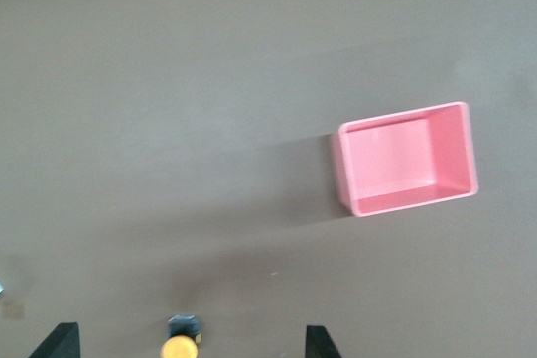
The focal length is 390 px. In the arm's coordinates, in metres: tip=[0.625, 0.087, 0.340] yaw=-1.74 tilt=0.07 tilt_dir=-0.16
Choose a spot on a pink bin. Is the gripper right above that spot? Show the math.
Pink bin: pixel (403, 160)
Spot straight below the gripper: (211, 228)
Gap right in the image ≈ 0.255 m
Gap up in the image ≈ 0.086 m
Image right, in the arm's axes = (cos(yaw), sin(yaw)) = (cos(-1.74), sin(-1.74)) = (-0.168, -0.986)
Image up, in the arm's axes = (-sin(yaw), cos(yaw)) = (0.986, -0.168)
Move = gap right * image right + gap up * image up = 0.255 * (-0.168, -0.986) + 0.086 * (0.986, -0.168) = (0.042, -0.266) m
New position = tip + move = (0.625, 0.087) + (0.042, -0.266) = (0.667, -0.179) m
Length of the move = sqrt(0.042^2 + (-0.266)^2) = 0.269 m
Lined up (within 0.02 m)? 0.269 >= 0.02, so no
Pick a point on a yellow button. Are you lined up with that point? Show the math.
Yellow button: pixel (178, 353)
Spot straight below the gripper: (211, 228)
Gap right in the image ≈ -0.041 m
Gap up in the image ≈ -0.135 m
Image right, in the arm's axes = (cos(yaw), sin(yaw)) = (cos(-1.74), sin(-1.74)) = (-0.168, -0.986)
Image up, in the arm's axes = (-sin(yaw), cos(yaw)) = (0.986, -0.168)
Move = gap right * image right + gap up * image up = -0.041 * (-0.168, -0.986) + (-0.135) * (0.986, -0.168) = (-0.126, 0.063) m
New position = tip + move = (0.625, 0.087) + (-0.126, 0.063) = (0.499, 0.150) m
Length of the move = sqrt((-0.126)^2 + 0.063^2) = 0.141 m
Lined up (within 0.02 m)? 0.141 >= 0.02, so no
